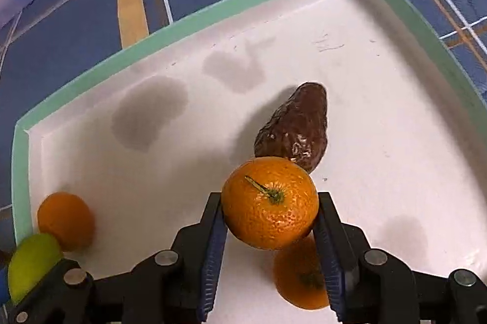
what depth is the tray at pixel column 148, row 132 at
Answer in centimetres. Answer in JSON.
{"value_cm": 18.7}
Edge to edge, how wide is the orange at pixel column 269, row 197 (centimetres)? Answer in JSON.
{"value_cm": 3.4}
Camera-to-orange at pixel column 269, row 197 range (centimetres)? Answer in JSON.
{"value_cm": 10.0}
